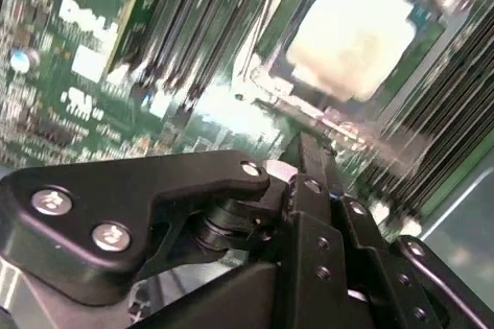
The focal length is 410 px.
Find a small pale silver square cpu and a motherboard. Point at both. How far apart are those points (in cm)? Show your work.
Small pale silver square cpu: at (353, 36), depth ≈ 17.3 cm
Motherboard: at (84, 38), depth ≈ 18.4 cm
Gap across the image ≈ 11.9 cm
Depth gap = 18.4 - 17.3 = 1.1 cm
Total distance = sqrt(gap across the image^2 + depth gap^2) = sqrt(11.9^2 + 1.1^2) = 12.0 cm
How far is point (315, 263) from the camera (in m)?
0.085
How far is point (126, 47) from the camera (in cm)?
16.3
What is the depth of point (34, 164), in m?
0.218
